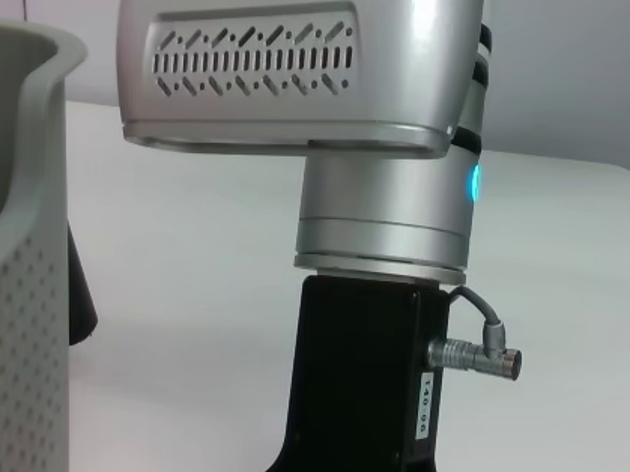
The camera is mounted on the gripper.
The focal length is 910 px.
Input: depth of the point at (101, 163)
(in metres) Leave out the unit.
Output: 0.739
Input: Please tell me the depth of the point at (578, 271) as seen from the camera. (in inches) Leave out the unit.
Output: 24.7
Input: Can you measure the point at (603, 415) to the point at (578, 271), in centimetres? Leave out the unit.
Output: 17.1
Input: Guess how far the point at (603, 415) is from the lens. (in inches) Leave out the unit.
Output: 18.7
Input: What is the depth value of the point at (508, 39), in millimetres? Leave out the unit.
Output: 831
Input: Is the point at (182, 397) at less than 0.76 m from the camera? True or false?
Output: True
